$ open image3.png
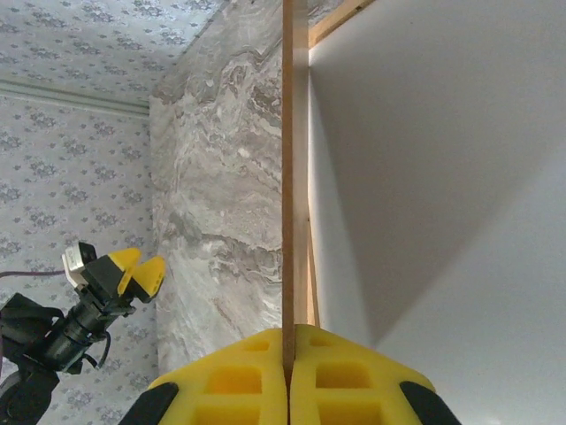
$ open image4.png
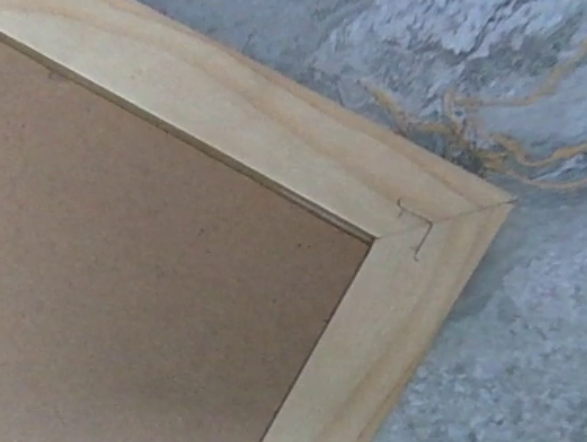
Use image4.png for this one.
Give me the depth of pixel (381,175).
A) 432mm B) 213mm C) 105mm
C) 105mm

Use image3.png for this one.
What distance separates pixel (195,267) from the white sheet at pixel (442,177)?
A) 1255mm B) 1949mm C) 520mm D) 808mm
C) 520mm

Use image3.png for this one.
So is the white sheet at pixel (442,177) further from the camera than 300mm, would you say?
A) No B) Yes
A) No

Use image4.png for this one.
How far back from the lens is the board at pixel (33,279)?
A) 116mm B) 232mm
A) 116mm

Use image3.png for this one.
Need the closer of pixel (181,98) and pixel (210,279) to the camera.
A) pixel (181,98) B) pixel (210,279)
B) pixel (210,279)

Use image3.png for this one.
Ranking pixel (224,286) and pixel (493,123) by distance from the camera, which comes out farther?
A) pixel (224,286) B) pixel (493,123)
A) pixel (224,286)

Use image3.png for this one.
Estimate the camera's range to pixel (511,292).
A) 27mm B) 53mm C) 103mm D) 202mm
D) 202mm

